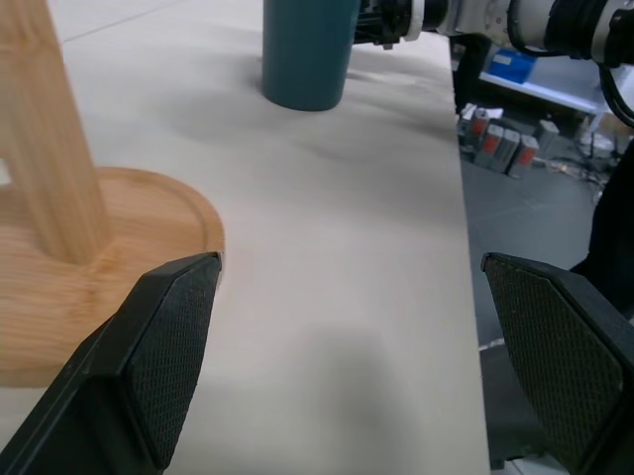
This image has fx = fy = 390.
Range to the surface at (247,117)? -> 31.9 cm
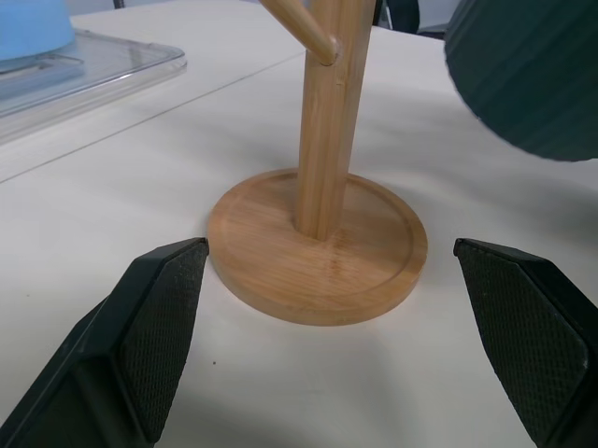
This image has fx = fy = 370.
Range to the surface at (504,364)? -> 7.8 cm
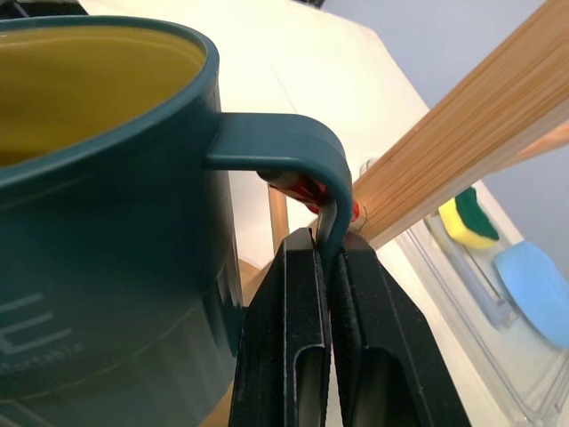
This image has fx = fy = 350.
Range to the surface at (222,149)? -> 6.6 cm
